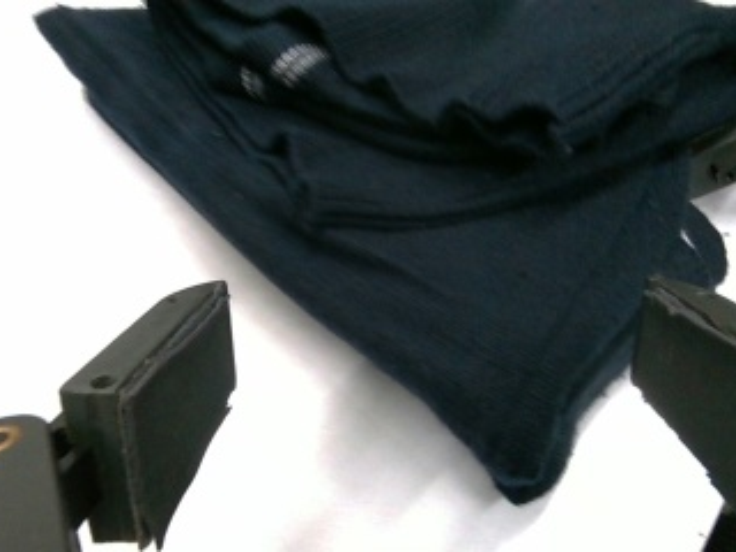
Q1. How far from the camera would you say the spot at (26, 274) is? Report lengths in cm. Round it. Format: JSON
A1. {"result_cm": 16}

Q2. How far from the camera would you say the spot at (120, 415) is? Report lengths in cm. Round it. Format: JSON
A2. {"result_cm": 6}

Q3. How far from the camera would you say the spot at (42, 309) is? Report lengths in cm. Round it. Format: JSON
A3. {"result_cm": 15}

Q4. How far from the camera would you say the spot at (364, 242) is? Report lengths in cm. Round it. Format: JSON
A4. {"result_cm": 17}

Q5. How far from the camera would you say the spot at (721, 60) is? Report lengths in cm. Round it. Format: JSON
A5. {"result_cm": 17}

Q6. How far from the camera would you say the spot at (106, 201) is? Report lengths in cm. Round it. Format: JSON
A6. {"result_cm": 18}

